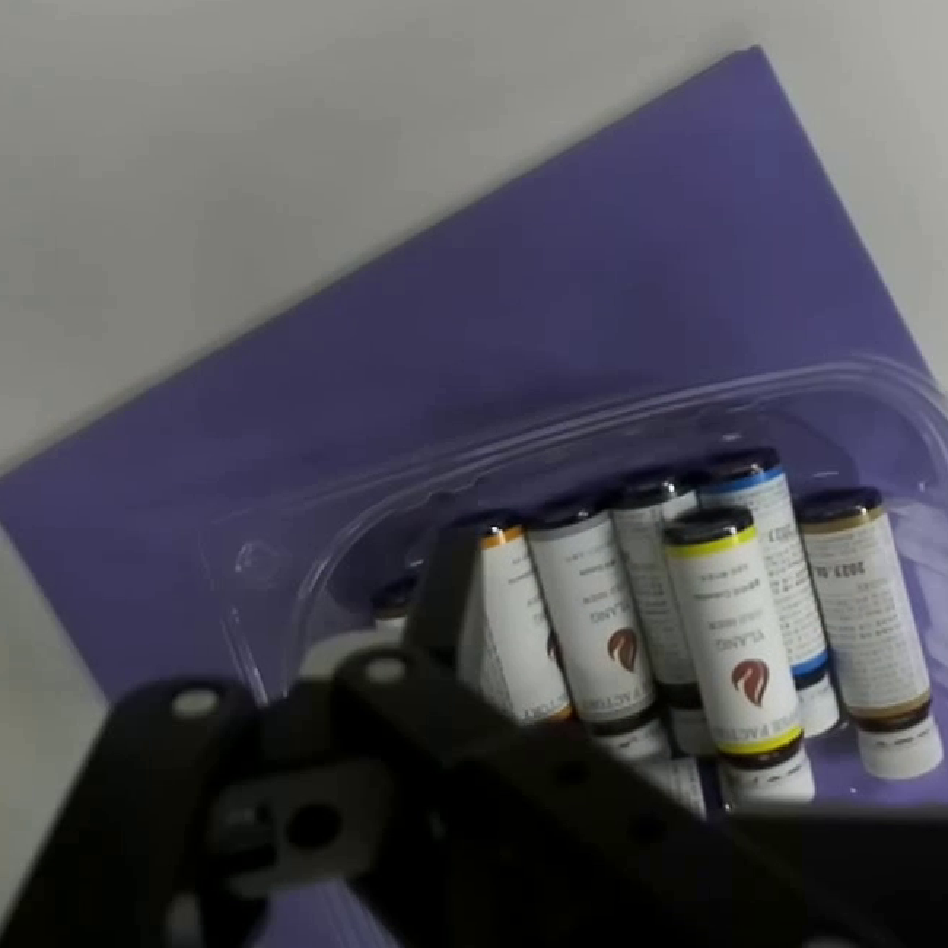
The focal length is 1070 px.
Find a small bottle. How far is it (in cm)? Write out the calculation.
Pixel: (883, 674)
Endpoints: (836, 490), (909, 777)
Apparent size = √((909 − 836)² + (777 − 490)²) = 296 px
Physical size ≈ 8.3 cm
Depth = focal length × physical size / apparent size = 1070 × 8.3 / 296 = 30.0 cm
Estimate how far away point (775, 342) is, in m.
0.303
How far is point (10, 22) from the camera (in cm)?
29.9
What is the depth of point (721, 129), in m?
0.296
